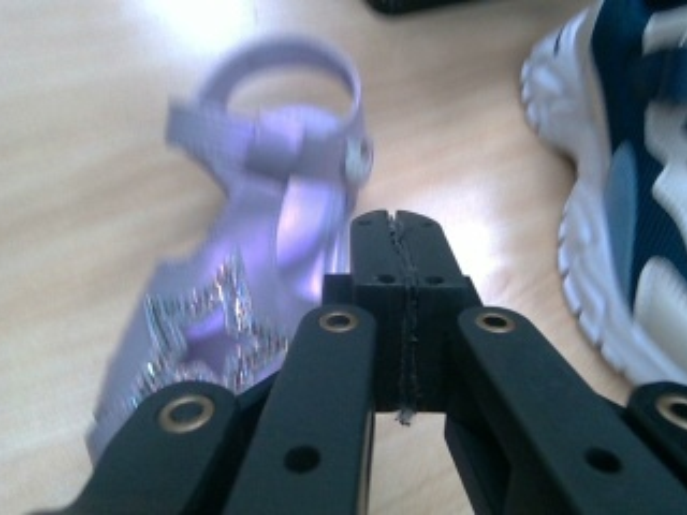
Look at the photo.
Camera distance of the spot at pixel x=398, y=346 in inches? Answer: About 3.4 inches.
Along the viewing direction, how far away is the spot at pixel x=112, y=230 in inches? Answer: Its depth is about 7.8 inches.
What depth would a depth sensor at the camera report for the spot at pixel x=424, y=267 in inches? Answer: 3.6 inches.
